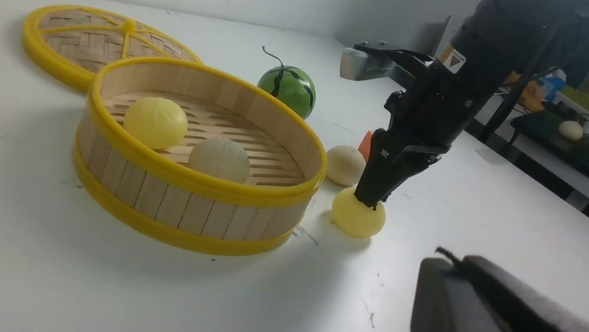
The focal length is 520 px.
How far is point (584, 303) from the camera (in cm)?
59.8
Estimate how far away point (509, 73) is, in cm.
40.2
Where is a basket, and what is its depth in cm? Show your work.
Position in the image: (212, 215)
Endpoints: (85, 110), (306, 206)
Apparent size = sqrt((306 - 85)^2 + (206 - 110)^2) = 241 px
Actual size ≈ 19.9 cm
Depth = focal length * actual size / apparent size = 520 * 19.9 / 241 = 42.9 cm
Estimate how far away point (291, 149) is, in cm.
54.9
